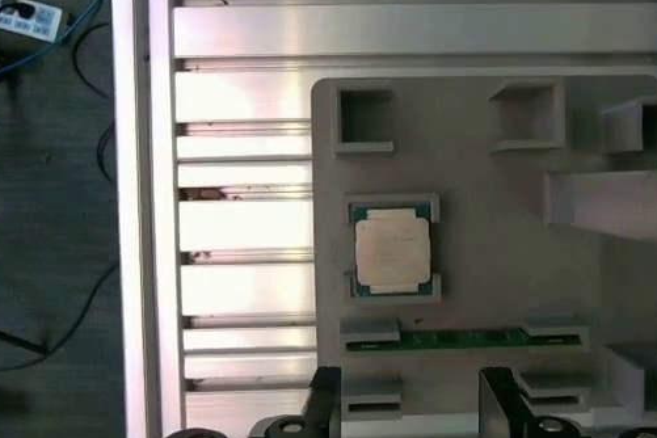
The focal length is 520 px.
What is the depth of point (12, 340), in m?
1.091
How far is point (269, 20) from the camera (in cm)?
31.9
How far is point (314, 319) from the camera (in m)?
0.323
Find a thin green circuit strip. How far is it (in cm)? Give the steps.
Pixel: (447, 338)
Endpoints: (347, 342), (576, 335)
Apparent size = √((576 − 347)² + (342 − 335)²) = 229 px
Physical size ≈ 13.3 cm
Depth = focal length × physical size / apparent size = 520 × 13.3 / 229 = 30.2 cm
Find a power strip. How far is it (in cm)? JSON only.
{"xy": [42, 26], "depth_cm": 111.0}
